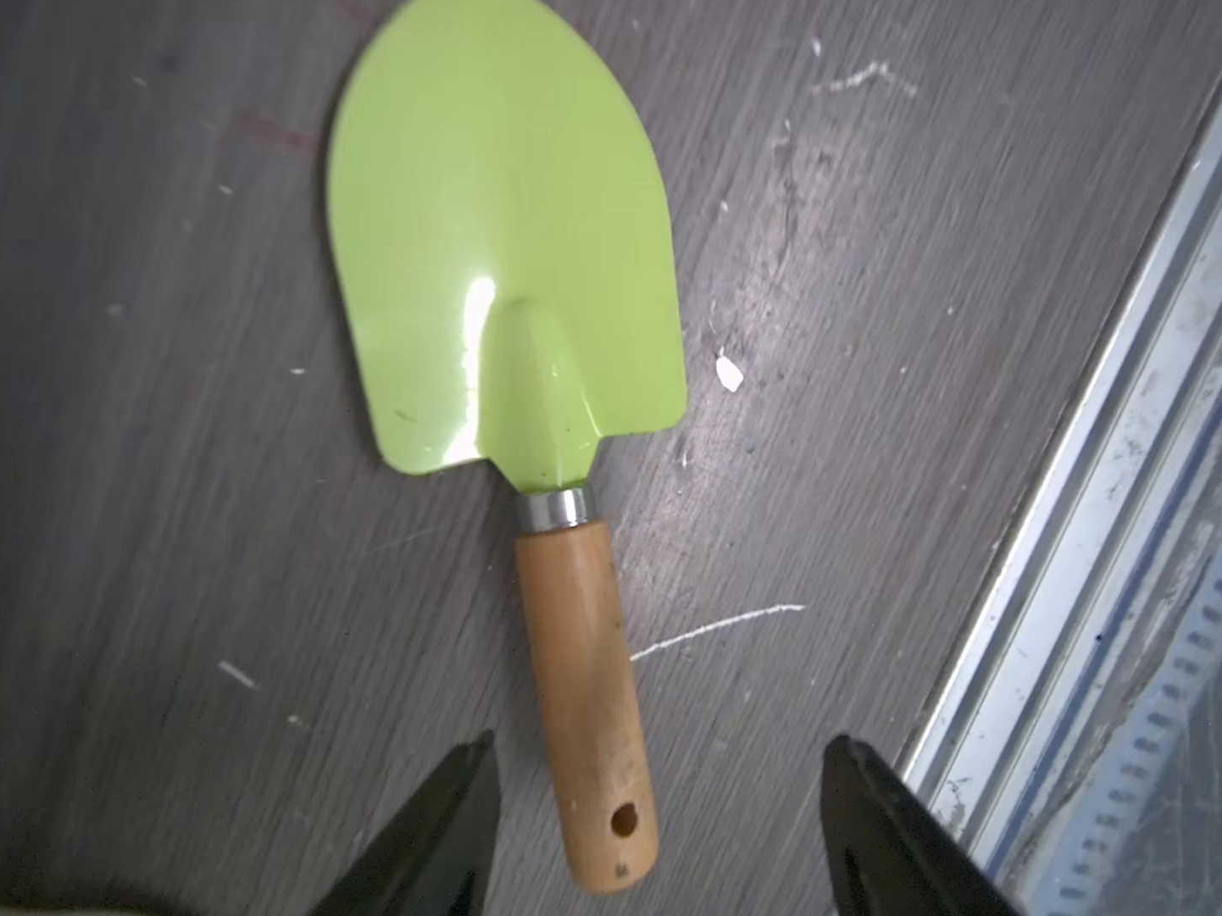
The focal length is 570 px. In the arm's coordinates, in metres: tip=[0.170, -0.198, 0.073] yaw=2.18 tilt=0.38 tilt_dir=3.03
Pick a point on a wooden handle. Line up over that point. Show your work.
Wooden handle: pixel (563, 563)
Going straight down, the gripper lands at: (608, 664)
Offset right in the image ~ -0.009 m
Offset up in the image ~ 0.022 m
Image right, in the arm's axes = (cos(yaw), sin(yaw)) = (cos(2.18), sin(2.18)) = (-0.572, 0.820)
Image up, in the arm's axes = (-sin(yaw), cos(yaw)) = (-0.820, -0.572)
Move = offset right * image right + offset up * image up = -0.009 * (-0.572, 0.820) + 0.022 * (-0.820, -0.572) = (-0.013, -0.020) m
Target = tip + move = (0.170, -0.198) + (-0.013, -0.020) = (0.157, -0.218) m
Length of the move = sqrt((-0.013)**2 + (-0.020)**2) = 0.024 m
Lined up before moving (within 0.02 m)? 0.024 >= 0.02, so no
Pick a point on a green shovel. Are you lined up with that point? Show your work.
Green shovel: pixel (496, 185)
Going straight down, the gripper lands at: (608, 664)
Offset right in the image ~ -0.020 m
Offset up in the image ~ 0.098 m
Image right, in the arm's axes = (cos(yaw), sin(yaw)) = (cos(2.18), sin(2.18)) = (-0.572, 0.820)
Image up, in the arm's axes = (-sin(yaw), cos(yaw)) = (-0.820, -0.572)
Move = offset right * image right + offset up * image up = -0.020 * (-0.572, 0.820) + 0.098 * (-0.820, -0.572) = (-0.069, -0.072) m
Target = tip + move = (0.170, -0.198) + (-0.069, -0.072) = (0.101, -0.270) m
Length of the move = sqrt((-0.069)**2 + (-0.072)**2) = 0.100 m
Lined up (within 0.02 m)? 0.100 >= 0.02, so no
